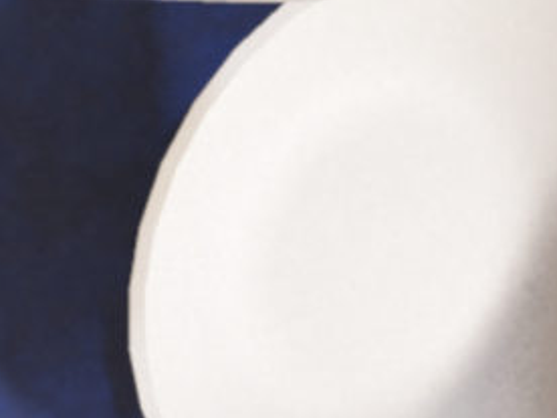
The range offset of the point at (x=368, y=243) beyond the point at (x=13, y=122) is 3.7 centimetres.
The range offset of the point at (x=503, y=392) beyond the point at (x=33, y=196) is 5.3 centimetres.
The range from the camera to the bowl near (x=410, y=257) is 21.4 centimetres.
The camera is separated from the point at (x=348, y=83) by 19.4 centimetres.
The distance separating the bowl near (x=410, y=257) and the point at (x=503, y=392) is roughly 4.6 centimetres.
distance from the point at (x=33, y=196) to the point at (x=368, y=243) is roughly 7.7 centimetres
